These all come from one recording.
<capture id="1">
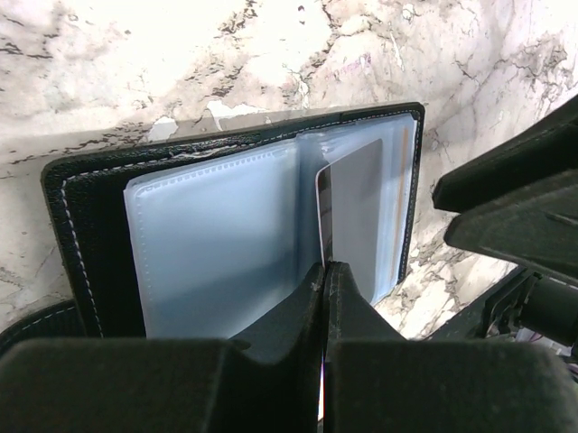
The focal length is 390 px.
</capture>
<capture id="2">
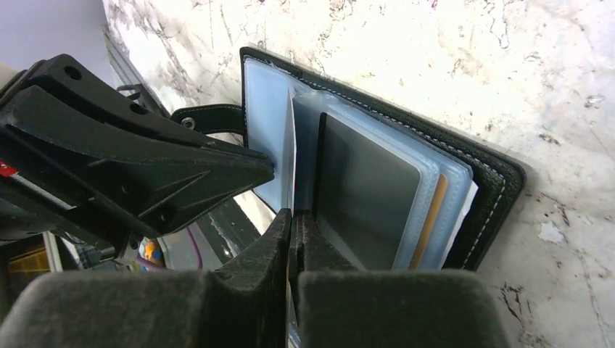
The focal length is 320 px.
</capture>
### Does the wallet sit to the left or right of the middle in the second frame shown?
Right

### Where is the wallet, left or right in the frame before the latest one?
Left

